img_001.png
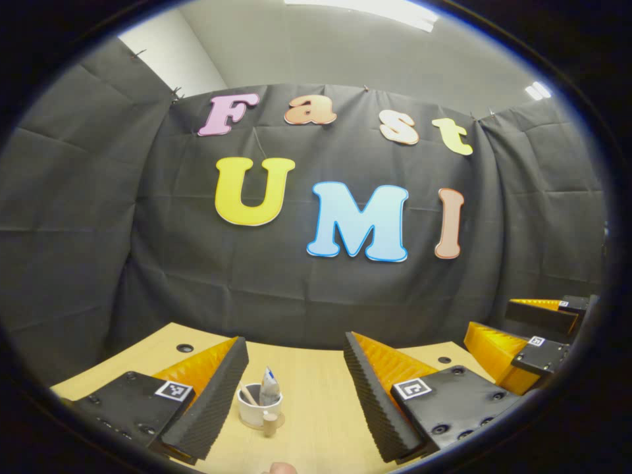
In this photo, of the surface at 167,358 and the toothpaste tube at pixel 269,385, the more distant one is the surface at 167,358.
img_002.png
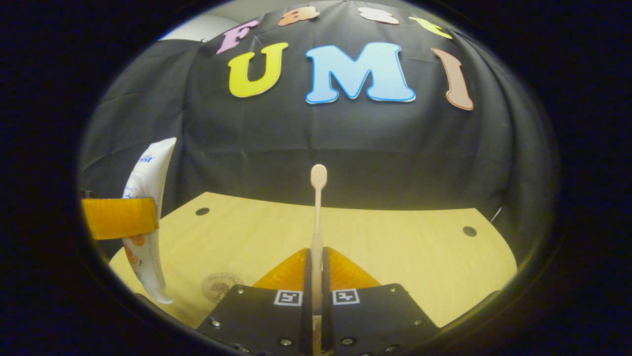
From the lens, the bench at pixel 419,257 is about 10 inches away.
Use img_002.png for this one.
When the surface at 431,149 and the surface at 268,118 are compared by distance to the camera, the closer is the surface at 431,149.
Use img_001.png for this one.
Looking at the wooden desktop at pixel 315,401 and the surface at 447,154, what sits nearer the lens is the wooden desktop at pixel 315,401.
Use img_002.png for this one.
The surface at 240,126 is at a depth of 23 inches.
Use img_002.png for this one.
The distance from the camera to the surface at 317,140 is 21 inches.
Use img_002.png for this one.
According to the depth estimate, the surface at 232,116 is 23 inches from the camera.
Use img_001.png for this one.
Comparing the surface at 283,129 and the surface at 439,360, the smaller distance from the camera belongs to the surface at 439,360.
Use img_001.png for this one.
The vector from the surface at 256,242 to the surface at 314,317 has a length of 17 inches.
